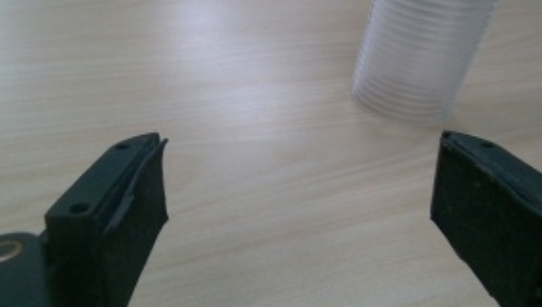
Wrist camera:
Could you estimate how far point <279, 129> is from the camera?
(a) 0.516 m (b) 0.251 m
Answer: b
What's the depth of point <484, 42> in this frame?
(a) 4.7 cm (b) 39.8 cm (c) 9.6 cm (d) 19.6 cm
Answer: b
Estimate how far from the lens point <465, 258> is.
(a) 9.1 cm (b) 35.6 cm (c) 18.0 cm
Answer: a
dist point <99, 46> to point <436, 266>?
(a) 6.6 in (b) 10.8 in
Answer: b
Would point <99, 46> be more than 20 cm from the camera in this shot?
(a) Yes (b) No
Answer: a
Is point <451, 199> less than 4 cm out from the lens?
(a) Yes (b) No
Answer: b
